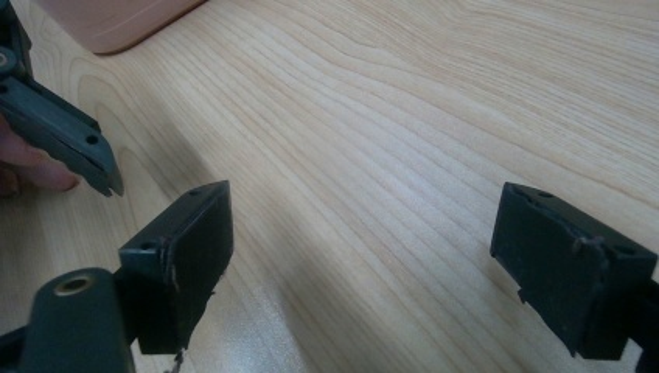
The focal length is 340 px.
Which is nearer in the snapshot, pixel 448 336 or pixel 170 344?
pixel 170 344

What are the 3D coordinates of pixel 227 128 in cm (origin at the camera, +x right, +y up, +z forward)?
(-4.8, 2.8, 16.0)

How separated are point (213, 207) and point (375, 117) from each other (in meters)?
0.088

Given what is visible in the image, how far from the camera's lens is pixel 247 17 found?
0.685 feet

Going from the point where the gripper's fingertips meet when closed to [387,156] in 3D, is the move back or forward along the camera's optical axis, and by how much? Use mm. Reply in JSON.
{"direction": "forward", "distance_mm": 20}

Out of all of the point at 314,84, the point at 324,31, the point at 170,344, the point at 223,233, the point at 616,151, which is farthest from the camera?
the point at 324,31

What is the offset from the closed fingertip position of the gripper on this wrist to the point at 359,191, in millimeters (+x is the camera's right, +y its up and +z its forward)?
(3, 7, 14)

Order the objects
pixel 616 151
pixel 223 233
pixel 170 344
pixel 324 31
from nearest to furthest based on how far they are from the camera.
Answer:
pixel 170 344
pixel 223 233
pixel 616 151
pixel 324 31

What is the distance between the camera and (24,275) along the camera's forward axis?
141 millimetres

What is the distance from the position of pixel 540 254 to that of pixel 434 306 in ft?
0.123

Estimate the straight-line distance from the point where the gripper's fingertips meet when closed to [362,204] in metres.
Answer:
0.012

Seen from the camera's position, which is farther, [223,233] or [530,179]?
[530,179]

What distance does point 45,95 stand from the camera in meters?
0.109

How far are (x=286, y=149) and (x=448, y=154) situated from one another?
0.216ft

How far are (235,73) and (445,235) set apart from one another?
137mm

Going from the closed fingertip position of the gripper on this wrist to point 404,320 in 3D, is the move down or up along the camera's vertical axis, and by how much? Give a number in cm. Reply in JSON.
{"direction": "down", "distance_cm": 3.2}

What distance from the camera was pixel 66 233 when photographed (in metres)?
0.148

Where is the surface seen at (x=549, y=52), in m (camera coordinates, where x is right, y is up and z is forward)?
(0.094, 0.058, 0.143)

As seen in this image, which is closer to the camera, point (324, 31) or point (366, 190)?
point (366, 190)

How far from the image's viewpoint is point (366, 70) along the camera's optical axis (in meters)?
0.161

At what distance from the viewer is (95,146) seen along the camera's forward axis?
0.103 meters

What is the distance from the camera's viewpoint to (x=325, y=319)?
0.105m

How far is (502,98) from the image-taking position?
5.31 inches

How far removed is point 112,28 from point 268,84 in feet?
0.390

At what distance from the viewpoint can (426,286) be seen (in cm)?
10.4

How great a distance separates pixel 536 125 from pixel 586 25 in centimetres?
6.2

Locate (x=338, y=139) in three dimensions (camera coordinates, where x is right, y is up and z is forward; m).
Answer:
(0.004, 0.020, 0.142)
